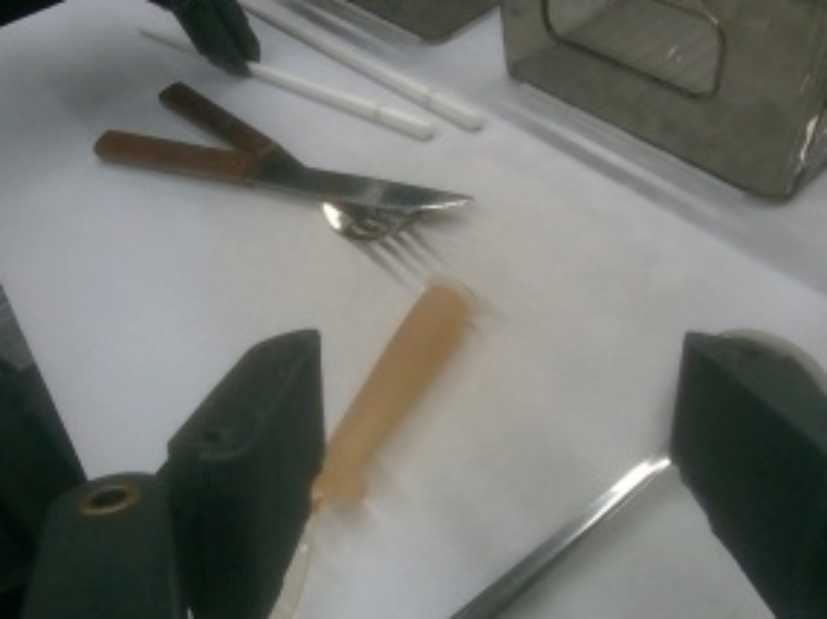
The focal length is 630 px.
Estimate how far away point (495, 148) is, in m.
0.278
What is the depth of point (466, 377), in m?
0.208
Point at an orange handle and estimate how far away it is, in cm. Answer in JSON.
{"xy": [426, 336], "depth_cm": 20.3}
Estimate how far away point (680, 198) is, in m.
0.243
